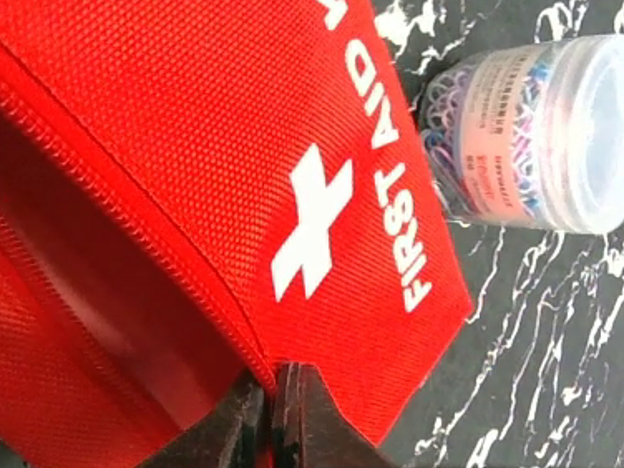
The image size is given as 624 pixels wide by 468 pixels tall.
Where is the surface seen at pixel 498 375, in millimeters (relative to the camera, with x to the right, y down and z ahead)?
(81, 62, 278)

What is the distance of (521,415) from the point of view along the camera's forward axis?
0.298 m

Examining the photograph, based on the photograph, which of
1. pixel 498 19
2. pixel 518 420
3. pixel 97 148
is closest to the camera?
pixel 97 148

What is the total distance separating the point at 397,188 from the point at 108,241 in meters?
0.080

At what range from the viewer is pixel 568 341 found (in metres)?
0.323

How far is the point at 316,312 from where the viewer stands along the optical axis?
152 millimetres

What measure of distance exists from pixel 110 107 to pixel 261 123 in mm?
33

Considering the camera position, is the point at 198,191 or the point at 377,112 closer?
the point at 198,191

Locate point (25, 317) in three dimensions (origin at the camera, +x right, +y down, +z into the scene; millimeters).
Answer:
(-51, 15, 114)

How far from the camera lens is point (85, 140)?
108 millimetres

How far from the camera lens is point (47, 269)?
4.64 inches

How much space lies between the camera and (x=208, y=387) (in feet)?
0.445

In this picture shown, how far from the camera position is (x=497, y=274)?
267 mm

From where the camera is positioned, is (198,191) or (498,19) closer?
(198,191)

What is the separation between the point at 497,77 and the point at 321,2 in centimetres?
7.7

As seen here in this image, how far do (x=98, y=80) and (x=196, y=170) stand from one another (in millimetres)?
24

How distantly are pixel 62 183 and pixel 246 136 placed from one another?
0.037 metres

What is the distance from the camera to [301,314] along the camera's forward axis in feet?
0.486

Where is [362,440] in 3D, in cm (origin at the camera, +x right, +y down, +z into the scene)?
(0.7, 3.0, 9.3)

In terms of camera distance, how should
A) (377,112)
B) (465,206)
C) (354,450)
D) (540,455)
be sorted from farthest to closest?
(540,455), (465,206), (377,112), (354,450)

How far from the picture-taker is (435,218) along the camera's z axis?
188 mm

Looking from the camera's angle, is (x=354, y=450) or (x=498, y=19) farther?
(x=498, y=19)

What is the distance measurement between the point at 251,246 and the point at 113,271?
0.090 feet
